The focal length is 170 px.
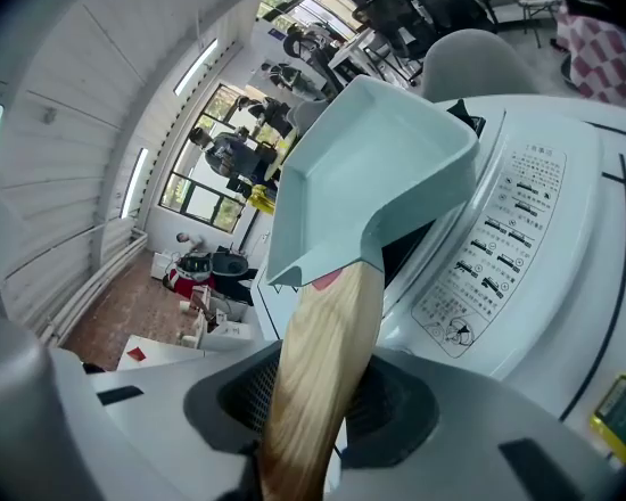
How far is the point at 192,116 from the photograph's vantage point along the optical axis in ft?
10.27

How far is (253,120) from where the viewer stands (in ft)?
12.41

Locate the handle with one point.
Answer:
(324,377)

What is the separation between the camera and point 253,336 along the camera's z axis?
2.39 meters

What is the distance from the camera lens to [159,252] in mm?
3663

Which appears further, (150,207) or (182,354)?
(150,207)

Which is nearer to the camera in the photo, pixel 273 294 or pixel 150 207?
pixel 273 294

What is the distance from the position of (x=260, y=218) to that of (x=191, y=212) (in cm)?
189.8

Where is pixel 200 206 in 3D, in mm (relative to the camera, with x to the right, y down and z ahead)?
(-2952, -1185, 4022)

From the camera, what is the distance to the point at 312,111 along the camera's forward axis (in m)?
1.52

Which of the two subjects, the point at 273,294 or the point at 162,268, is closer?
the point at 273,294

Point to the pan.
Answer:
(377, 182)

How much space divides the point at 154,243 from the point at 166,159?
7.013 feet

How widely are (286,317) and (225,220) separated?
4.76 meters

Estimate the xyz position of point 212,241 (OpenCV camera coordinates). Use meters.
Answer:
(-2.691, -0.246, 4.218)

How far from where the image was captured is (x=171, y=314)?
7.829 feet

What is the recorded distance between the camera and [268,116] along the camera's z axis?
2.30 meters

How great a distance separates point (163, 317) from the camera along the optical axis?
7.341 feet

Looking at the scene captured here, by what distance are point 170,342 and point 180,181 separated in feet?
12.31
